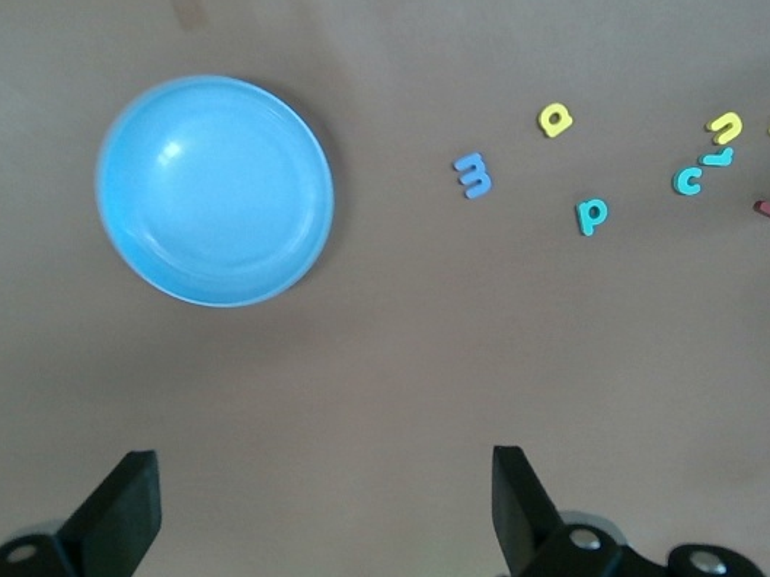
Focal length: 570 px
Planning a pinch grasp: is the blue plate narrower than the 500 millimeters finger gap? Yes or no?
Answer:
yes
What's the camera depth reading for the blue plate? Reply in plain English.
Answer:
Roughly 497 millimeters from the viewpoint.
